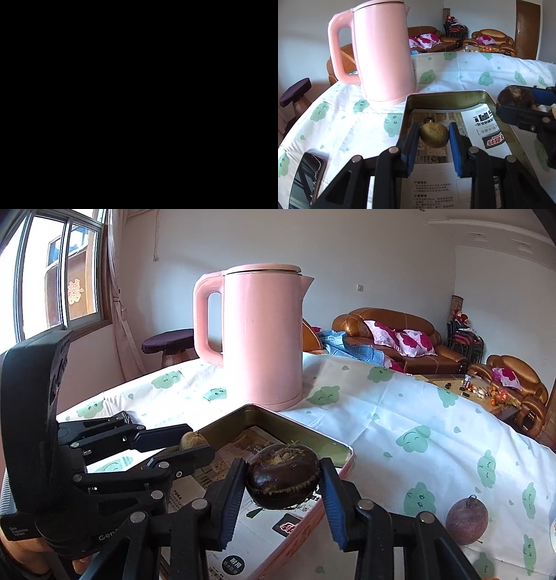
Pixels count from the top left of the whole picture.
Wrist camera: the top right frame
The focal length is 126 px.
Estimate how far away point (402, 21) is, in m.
0.224
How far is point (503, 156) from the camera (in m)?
0.146
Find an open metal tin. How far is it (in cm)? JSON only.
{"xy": [446, 96], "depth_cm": 23.0}
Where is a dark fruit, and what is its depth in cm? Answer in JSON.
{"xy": [514, 99], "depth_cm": 10.4}
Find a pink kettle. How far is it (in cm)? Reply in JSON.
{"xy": [384, 50], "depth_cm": 22.1}
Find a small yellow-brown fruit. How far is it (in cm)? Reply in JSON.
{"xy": [434, 134], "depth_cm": 10.8}
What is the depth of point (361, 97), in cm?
30.0
